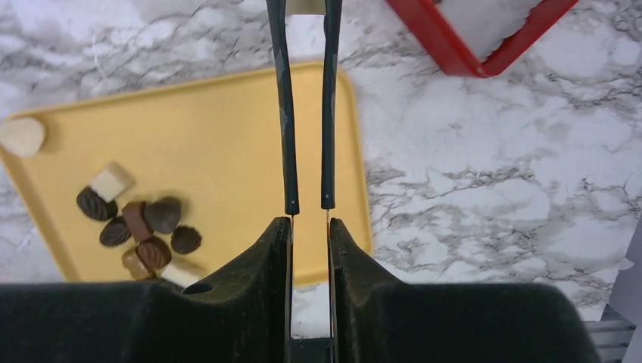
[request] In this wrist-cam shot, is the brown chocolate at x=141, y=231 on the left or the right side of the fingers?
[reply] left
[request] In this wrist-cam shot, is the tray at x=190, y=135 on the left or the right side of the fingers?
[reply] left
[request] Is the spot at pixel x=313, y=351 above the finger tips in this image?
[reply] nope
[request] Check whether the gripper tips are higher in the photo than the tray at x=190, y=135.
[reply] nope
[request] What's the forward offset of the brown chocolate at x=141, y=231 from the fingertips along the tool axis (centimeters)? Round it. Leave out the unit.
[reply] 8
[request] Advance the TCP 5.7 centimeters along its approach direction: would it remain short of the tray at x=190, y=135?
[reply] yep
